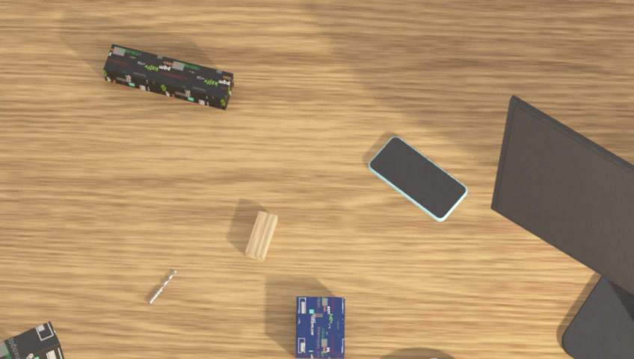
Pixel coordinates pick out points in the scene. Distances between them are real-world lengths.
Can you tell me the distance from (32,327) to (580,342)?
79.5 cm

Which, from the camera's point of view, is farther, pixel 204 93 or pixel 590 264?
pixel 204 93

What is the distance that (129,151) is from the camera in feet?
11.089

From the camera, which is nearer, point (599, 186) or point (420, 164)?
point (599, 186)

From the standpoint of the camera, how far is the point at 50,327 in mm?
3069

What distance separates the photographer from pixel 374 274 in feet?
10.817

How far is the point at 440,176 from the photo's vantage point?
335.4 centimetres

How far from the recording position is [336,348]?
3.217m

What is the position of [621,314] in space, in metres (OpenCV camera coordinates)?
(0.443, 0.196, 3.261)

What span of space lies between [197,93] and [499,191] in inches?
20.47

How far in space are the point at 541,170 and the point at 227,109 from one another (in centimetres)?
60.7

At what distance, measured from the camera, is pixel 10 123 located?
3.399m

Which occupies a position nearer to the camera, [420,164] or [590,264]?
[590,264]

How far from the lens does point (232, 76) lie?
339.6cm

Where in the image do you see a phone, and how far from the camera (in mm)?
(417, 179), 3353 mm

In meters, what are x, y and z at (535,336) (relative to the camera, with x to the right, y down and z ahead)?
(0.317, 0.228, 3.257)

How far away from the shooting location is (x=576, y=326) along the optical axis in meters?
3.253

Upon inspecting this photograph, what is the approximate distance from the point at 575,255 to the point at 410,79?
43.8 centimetres
